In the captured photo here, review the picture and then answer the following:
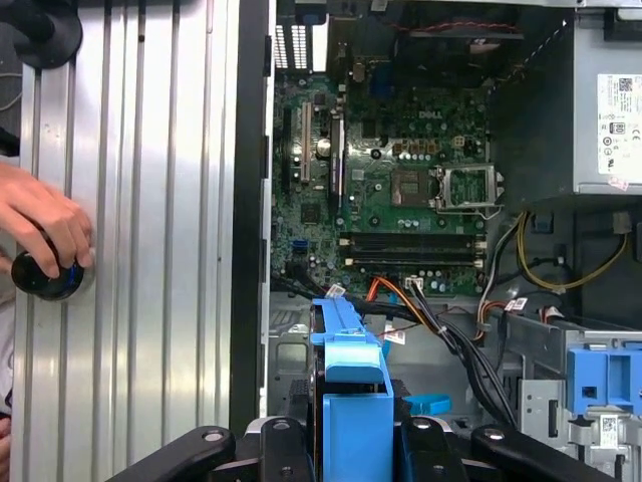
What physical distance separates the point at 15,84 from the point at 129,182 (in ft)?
4.107

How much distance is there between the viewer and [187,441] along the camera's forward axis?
102mm

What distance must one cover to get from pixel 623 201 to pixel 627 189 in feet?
0.115

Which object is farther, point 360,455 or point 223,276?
point 223,276

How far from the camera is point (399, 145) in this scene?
43.8 cm

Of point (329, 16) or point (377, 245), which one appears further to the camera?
point (377, 245)

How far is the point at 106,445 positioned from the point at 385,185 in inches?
17.13

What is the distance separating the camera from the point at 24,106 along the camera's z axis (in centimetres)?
46.3

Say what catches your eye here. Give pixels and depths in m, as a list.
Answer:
- black knob [44,279]: 0.404 m
- disk [352,393]: 0.119 m

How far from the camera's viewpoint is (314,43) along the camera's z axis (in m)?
0.380

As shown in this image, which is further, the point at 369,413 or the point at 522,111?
the point at 522,111

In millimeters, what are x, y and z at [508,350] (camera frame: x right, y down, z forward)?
(181, 101, 378)

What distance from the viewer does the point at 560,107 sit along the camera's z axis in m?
0.322

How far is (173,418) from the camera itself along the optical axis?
1.493 ft

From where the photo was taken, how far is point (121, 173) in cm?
46.2

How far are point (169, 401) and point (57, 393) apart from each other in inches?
5.05

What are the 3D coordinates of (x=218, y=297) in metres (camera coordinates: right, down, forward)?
(-0.116, 0.060, 0.460)

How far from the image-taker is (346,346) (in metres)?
0.126
